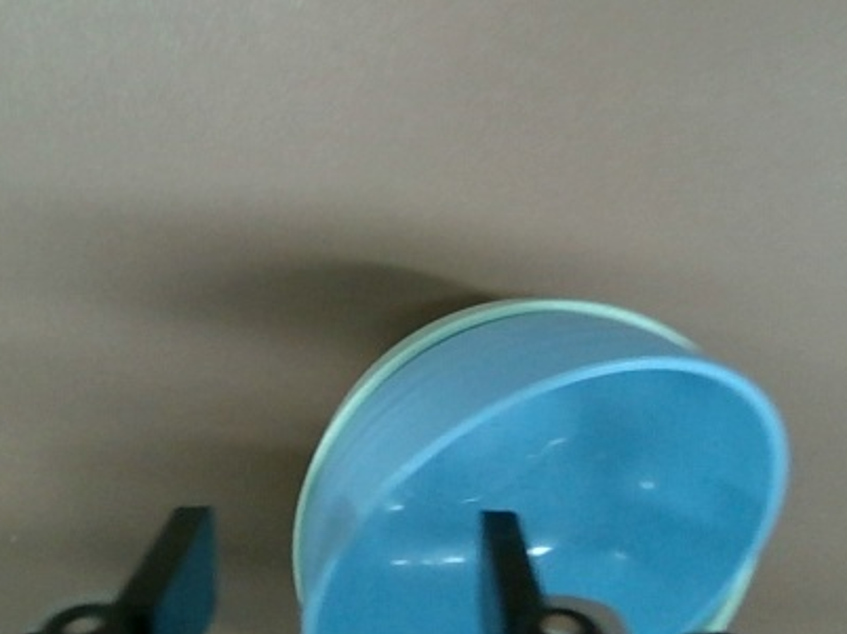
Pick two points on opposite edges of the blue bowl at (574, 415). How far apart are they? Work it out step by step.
Real span ≈ 12.6 cm
Edges: (298, 589), (764, 399)
Apparent span = √((764 − 298)² + (589 − 399)²) = 503 px
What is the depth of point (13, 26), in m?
0.23
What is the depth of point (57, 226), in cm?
24.4
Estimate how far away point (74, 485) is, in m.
0.26
